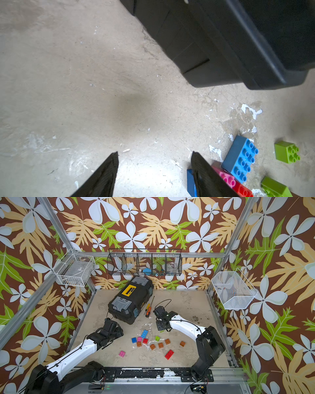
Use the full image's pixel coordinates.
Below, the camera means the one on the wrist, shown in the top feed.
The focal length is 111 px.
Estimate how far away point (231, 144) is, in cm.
20.3
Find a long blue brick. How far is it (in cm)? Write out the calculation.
Position in the image: (240, 158)
Endpoints: (232, 175), (250, 140)
Apparent span = sqrt((250 - 232)^2 + (175 - 140)^2) = 39 px
Actual span: about 6.2 cm
Distance from the camera = focal length * actual span / apparent span = 111 * 6.2 / 39 = 17.6 cm
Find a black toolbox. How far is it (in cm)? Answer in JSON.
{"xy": [238, 42], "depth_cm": 7.7}
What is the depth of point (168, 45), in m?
0.152
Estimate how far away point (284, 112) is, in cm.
25.8
